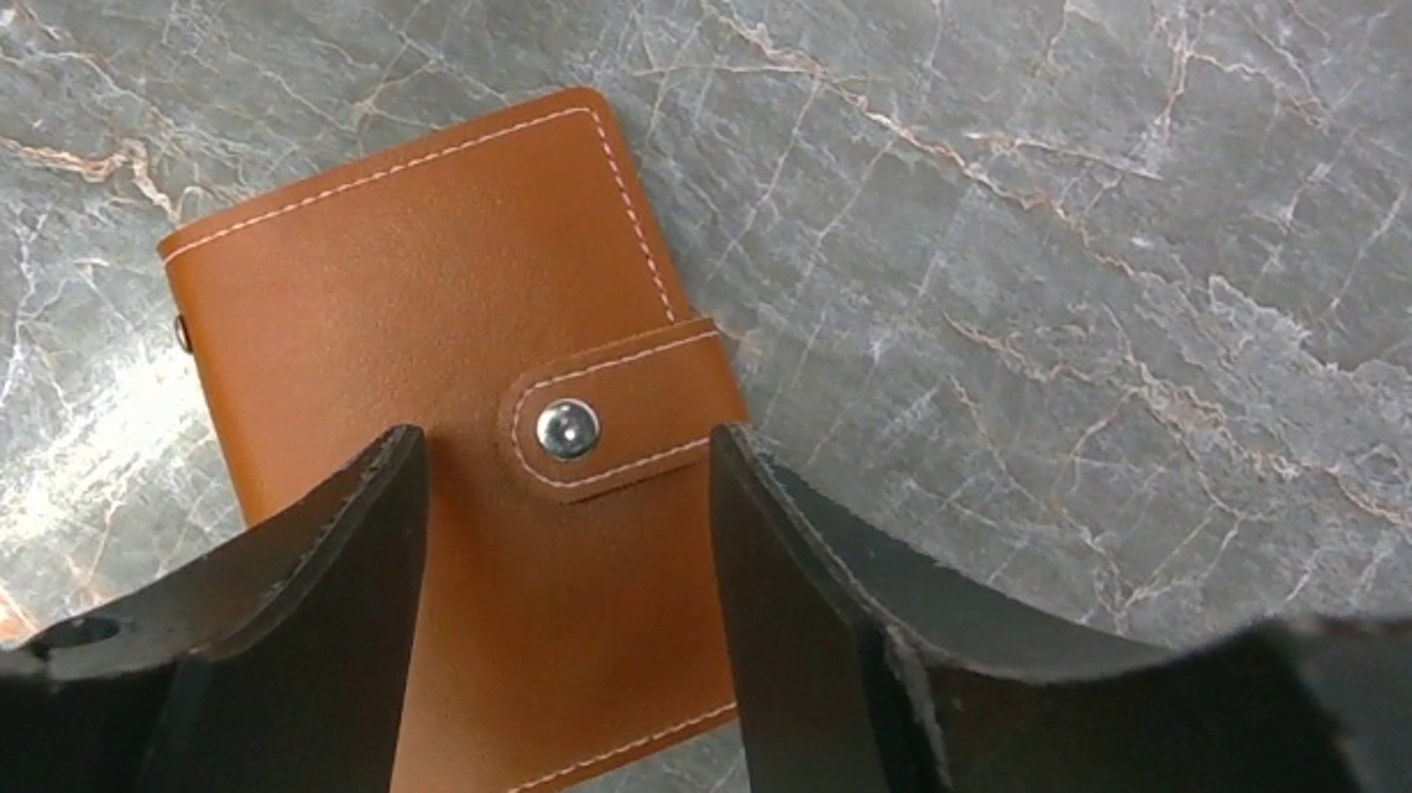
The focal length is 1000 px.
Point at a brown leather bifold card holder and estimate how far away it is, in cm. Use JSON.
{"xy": [441, 291], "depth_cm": 15.8}
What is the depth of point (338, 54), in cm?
17.8
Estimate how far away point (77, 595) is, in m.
0.171
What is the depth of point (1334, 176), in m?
0.180
